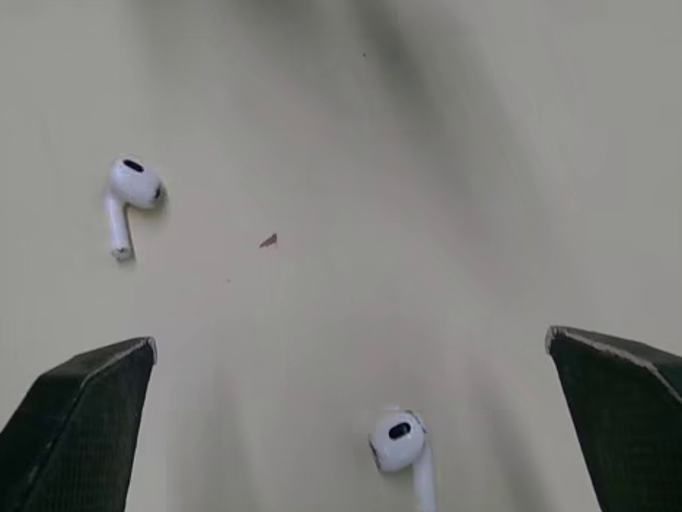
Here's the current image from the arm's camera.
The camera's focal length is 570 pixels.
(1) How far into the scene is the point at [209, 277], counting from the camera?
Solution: 170 millimeters.
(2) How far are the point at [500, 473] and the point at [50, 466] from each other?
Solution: 136 millimeters.
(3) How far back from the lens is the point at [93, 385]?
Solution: 74 millimeters.
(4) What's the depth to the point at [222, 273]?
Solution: 172 millimeters.
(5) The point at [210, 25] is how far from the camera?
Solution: 201 millimeters.
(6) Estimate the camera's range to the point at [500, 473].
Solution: 164 millimeters.
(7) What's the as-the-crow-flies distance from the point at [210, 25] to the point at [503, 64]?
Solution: 107 millimeters.
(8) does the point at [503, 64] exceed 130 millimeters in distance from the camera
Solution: Yes.
